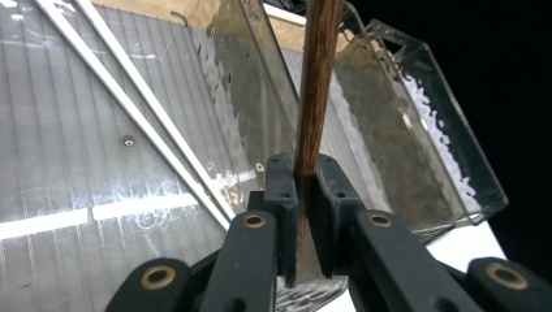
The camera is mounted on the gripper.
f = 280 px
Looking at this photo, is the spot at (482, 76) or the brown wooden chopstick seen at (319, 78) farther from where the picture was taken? the spot at (482, 76)
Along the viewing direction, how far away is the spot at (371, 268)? around 0.061 m
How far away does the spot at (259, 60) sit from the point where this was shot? around 0.198 m
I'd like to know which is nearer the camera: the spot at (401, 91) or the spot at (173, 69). the spot at (173, 69)
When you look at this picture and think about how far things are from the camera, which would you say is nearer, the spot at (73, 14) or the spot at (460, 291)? the spot at (460, 291)
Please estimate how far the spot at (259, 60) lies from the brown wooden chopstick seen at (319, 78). around 0.134 m
